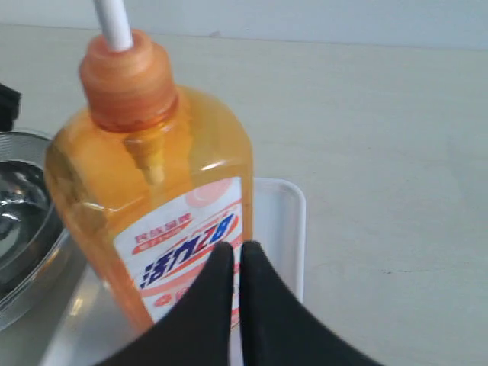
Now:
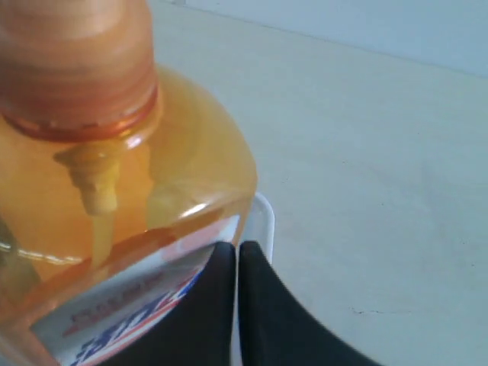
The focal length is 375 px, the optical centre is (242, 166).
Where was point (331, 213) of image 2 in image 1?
[358, 193]
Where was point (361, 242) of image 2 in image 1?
[387, 215]
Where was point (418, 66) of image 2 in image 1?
[440, 51]
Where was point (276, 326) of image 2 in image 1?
on the gripper
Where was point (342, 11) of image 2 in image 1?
[356, 13]
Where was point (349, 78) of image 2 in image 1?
[370, 72]
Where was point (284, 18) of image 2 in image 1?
[303, 29]
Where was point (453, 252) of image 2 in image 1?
[479, 216]
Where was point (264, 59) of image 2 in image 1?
[289, 68]
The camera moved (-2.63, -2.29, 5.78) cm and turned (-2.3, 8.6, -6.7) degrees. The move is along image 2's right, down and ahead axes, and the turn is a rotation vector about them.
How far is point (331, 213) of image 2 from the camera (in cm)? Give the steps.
Same point in image 1: (358, 193)
Lens distortion: small
With the camera's turn undone = (358, 193) rotated by (2.3, -8.6, 6.7) degrees = (296, 187)
Shift in x = 296 - 331 = -35 px
Pixels from centre = 296 - 242 = 54 px
Depth = (focal length · move right - pixels from centre · move ahead) / shift = (375 · (-2.63) - 54 · 5.78) / (-35) = (-986.25 - 312.12) / (-35) = -1298.37 / (-35) = 37.1 cm
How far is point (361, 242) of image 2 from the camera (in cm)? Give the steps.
Same point in image 1: (387, 215)
Lens distortion: small
With the camera's turn undone = (387, 215) rotated by (2.3, -8.6, 6.7) degrees = (320, 211)
Shift in x = 320 - 361 = -41 px
Pixels from centre = 320 - 242 = 78 px
Depth = (focal length · move right - pixels from centre · move ahead) / shift = (375 · (-2.63) - 78 · 5.78) / (-41) = (-986.25 - 450.84) / (-41) = -1437.09 / (-41) = 35.1 cm
